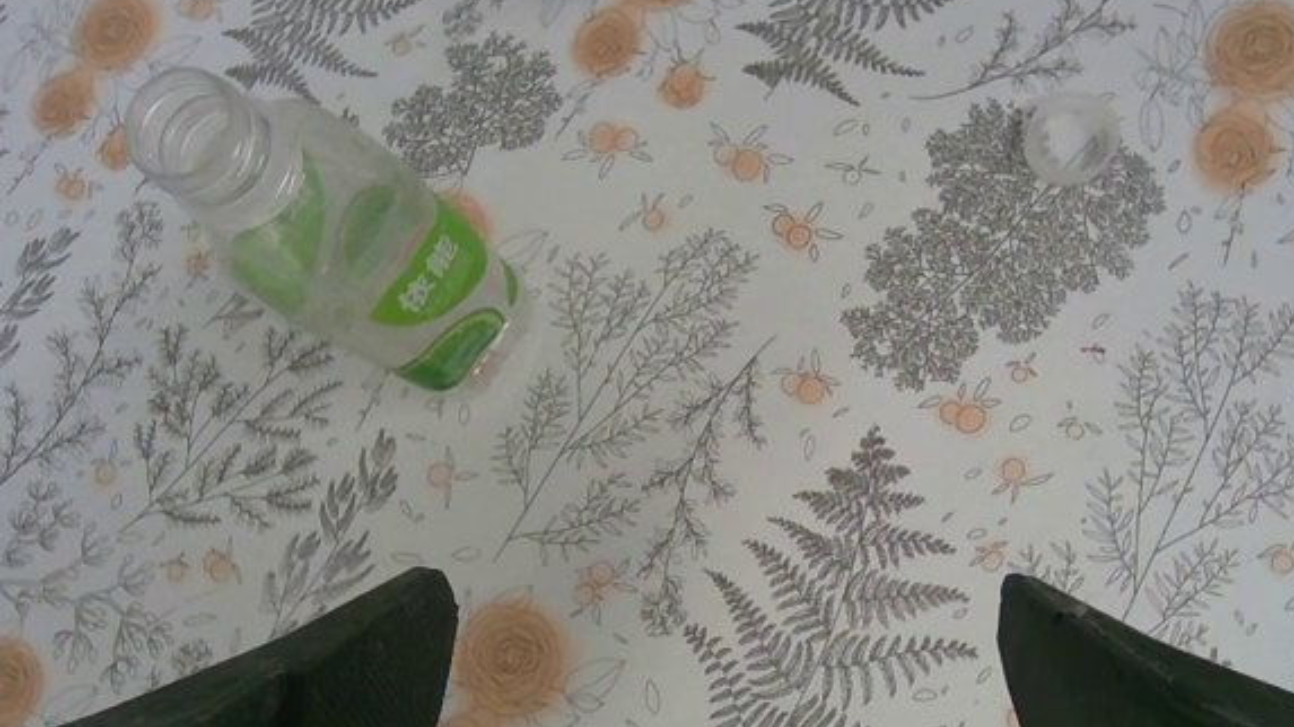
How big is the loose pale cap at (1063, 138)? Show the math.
Real span ≈ 3.4 cm
Opposite edges: (1024, 138), (1116, 138)
Span in the image = 1116 − 1024 = 92 px
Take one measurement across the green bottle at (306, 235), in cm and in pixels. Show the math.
Real span ≈ 5.6 cm
Opposite edges: (260, 303), (371, 141)
Span in the image = √((371 − 260)² + (303 − 141)²) = 196 px
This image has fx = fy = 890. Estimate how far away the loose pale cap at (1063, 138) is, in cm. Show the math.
Distance = focal length × real span / span in the image = 890 × 3.4 / 92 = 32.9 cm
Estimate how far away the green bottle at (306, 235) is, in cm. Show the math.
Distance = focal length × real span / span in the image = 890 × 5.6 / 196 = 25.4 cm
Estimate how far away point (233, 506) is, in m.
0.360
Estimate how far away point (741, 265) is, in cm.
34.6
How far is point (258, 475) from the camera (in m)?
0.361
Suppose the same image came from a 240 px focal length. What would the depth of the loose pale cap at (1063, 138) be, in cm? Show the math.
Distance = focal length × real span / span in the image = 240 × 3.4 / 92 = 8.9 cm
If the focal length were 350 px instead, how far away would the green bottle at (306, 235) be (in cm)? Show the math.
Distance = focal length × real span / span in the image = 350 × 5.6 / 196 = 10.0 cm
